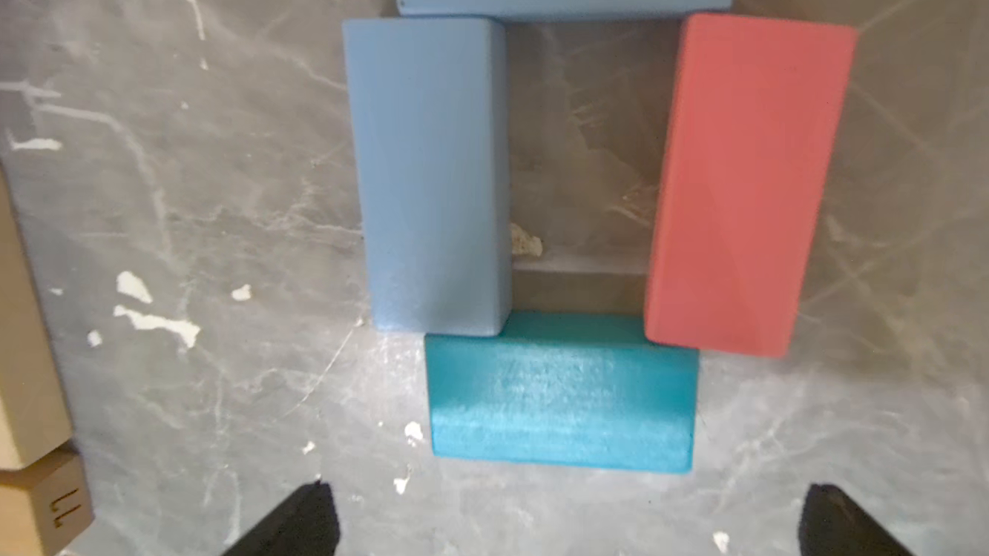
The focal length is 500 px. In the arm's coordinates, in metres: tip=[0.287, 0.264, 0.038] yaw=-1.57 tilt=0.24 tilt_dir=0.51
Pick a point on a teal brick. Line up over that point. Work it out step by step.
Teal brick: at (561, 399)
Spot straight below the gripper: (568, 448)
Error right in the image ≈ -0.001 m
Error up in the image ≈ 0.012 m
Image right, in the arm's axes = (cos(yaw), sin(yaw)) = (cos(-1.57), sin(-1.57)) = (0.001, -1.000)
Image up, in the arm's axes = (-sin(yaw), cos(yaw)) = (1.000, 0.001)
Move = error right × image right + error up × image up = -0.001 × (0.001, -1.000) + 0.012 × (1.000, 0.001) = (0.012, 0.001) m
New position = tip + move = (0.287, 0.264) + (0.012, 0.001) = (0.299, 0.265) m
Length of the move = √(0.012² + 0.001²) = 0.012 m
Lined up before the move (within 0.02 m)? 0.012 < 0.02, so yes
